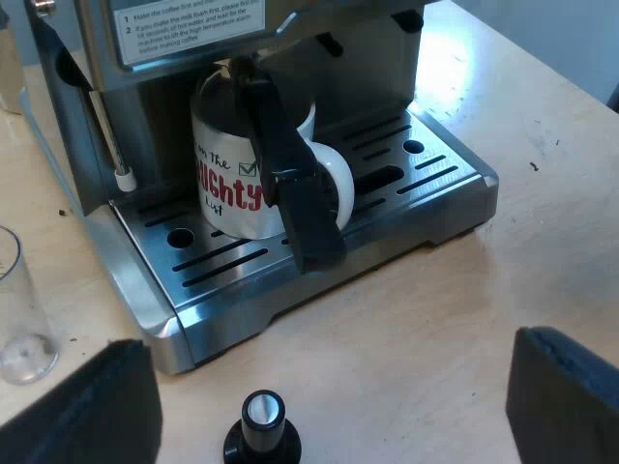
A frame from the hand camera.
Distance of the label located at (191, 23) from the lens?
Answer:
253 millimeters
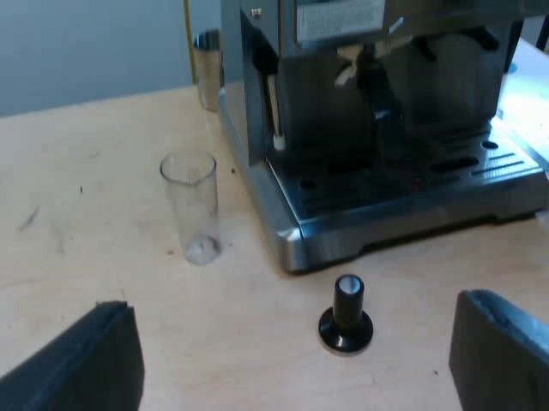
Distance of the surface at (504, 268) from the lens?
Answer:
537 millimeters
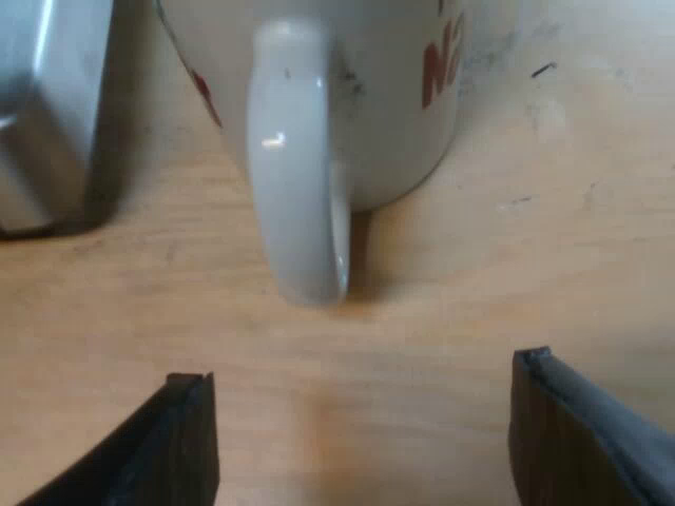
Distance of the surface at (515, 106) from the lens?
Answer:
224 millimeters
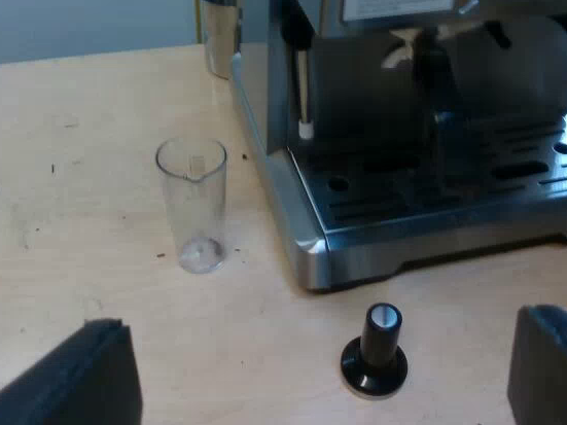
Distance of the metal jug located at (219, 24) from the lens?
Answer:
683 millimeters
